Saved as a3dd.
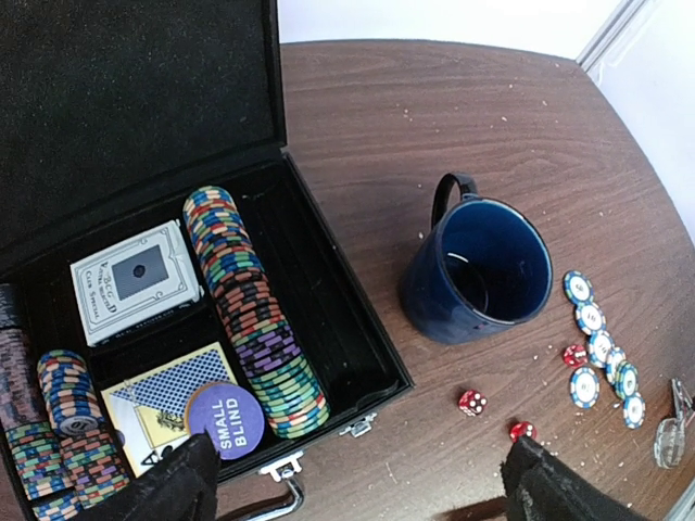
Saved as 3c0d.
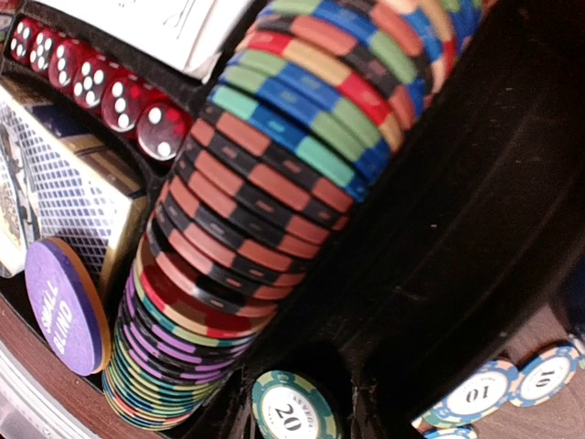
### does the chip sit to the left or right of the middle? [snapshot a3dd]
right

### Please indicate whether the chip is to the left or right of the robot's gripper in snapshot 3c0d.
right

